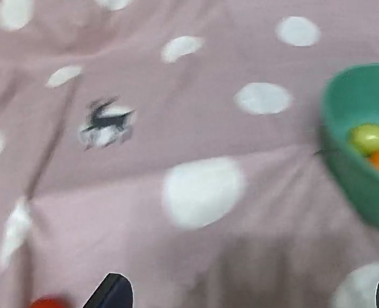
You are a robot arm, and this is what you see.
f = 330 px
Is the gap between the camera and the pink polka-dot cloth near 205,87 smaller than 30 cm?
No.
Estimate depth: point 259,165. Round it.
29 cm.
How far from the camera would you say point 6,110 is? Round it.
46 cm.
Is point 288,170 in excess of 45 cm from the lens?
No.
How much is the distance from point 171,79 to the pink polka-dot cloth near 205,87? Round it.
6 cm.
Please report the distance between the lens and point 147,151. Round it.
36 cm.
